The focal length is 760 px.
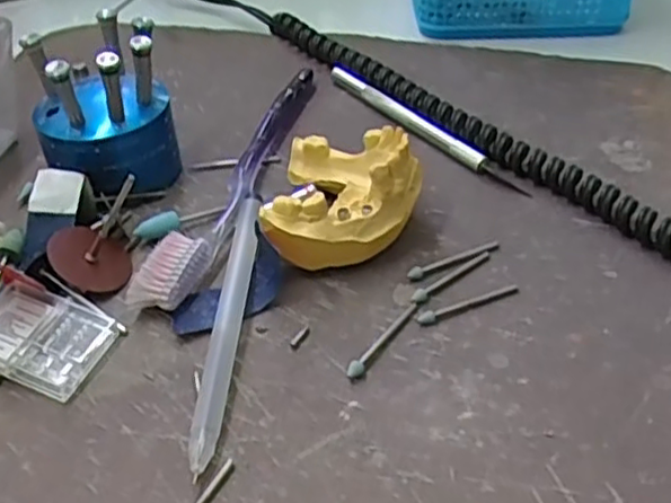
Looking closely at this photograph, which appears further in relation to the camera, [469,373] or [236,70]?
[236,70]

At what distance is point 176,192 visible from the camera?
0.344 metres

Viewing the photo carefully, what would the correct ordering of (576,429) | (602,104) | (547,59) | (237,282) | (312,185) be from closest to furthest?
(576,429), (237,282), (312,185), (602,104), (547,59)

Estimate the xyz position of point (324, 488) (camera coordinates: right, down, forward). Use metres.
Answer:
(-0.003, 0.070, 0.225)

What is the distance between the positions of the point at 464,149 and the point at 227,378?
0.162 meters

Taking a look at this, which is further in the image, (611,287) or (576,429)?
(611,287)

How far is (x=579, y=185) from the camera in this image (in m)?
0.327

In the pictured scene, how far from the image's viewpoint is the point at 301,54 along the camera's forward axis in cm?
44.0

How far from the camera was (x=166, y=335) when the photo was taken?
273 mm

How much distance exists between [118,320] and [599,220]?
0.196 metres

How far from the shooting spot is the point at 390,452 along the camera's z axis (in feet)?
0.766

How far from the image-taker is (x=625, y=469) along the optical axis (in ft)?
0.745

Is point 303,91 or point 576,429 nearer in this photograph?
point 576,429

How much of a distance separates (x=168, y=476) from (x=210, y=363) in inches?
1.68

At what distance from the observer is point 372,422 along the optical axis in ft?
0.796

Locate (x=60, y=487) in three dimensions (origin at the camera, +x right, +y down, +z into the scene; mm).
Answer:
(-82, 71, 228)

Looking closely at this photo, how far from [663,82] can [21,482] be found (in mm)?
361

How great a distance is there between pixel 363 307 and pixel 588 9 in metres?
0.271

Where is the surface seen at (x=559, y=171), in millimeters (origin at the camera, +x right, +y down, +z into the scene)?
(98, -35, 332)

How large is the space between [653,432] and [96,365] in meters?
0.183

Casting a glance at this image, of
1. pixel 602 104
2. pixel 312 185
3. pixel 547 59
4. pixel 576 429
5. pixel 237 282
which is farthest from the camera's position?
pixel 547 59

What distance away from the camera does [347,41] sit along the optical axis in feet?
1.428

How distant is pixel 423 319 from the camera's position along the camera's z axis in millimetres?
274
